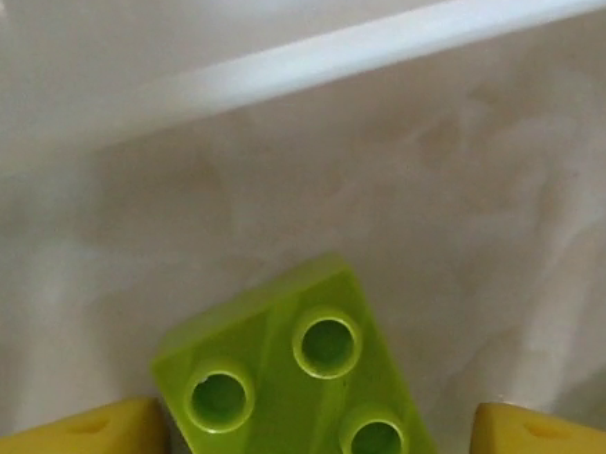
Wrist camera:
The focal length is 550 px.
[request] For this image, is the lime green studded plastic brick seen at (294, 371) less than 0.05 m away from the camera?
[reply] no
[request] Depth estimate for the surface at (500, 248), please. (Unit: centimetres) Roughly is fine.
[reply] 10
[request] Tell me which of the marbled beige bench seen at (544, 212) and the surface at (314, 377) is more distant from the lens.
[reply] marbled beige bench seen at (544, 212)
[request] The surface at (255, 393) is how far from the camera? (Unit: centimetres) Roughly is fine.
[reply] 8
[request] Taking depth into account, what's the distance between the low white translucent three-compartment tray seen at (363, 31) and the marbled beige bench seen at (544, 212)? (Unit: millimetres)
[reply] 46
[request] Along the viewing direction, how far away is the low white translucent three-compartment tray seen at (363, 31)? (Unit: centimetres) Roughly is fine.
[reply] 9
